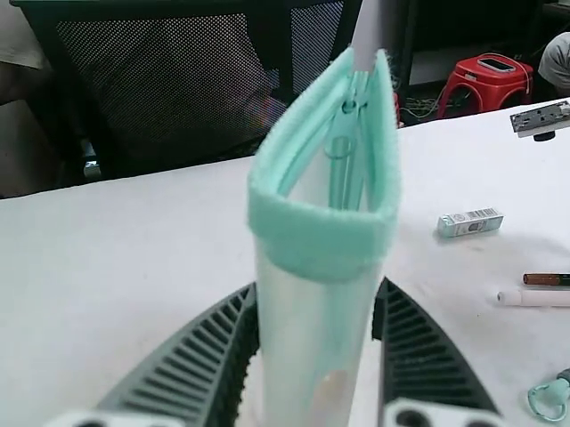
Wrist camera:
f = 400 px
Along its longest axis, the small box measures 5.8 centimeters.
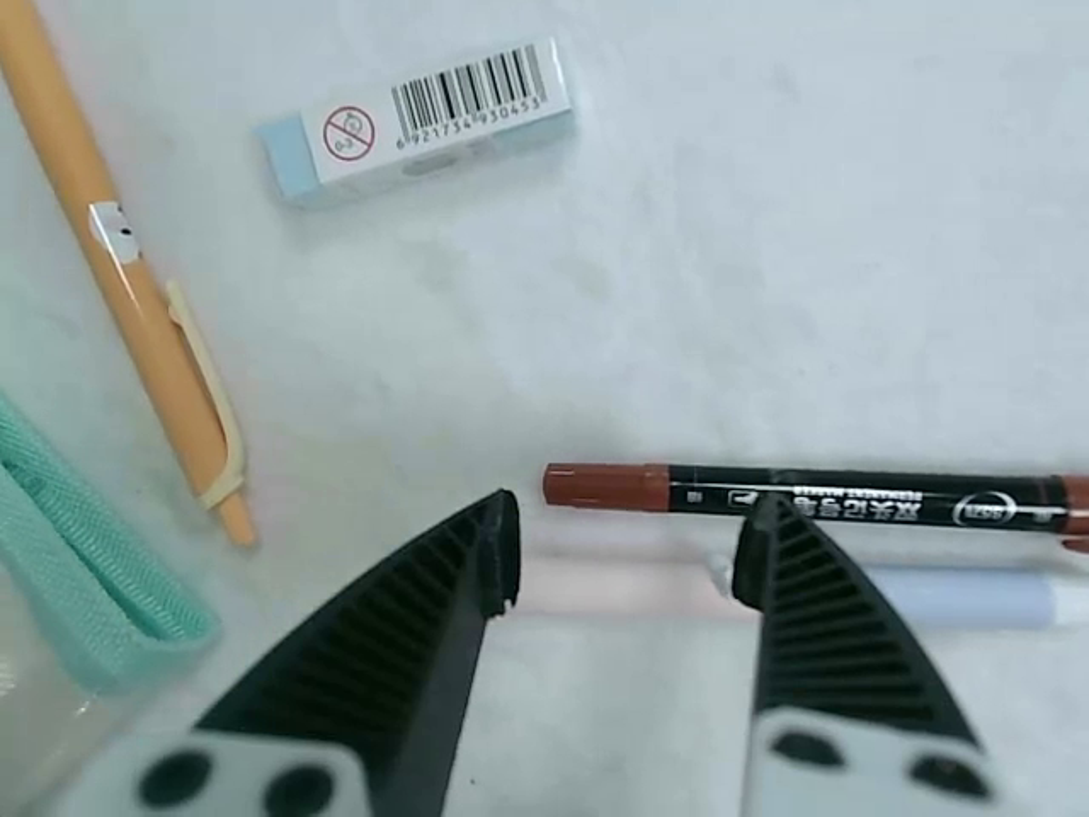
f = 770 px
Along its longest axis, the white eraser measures 5.8 centimeters.
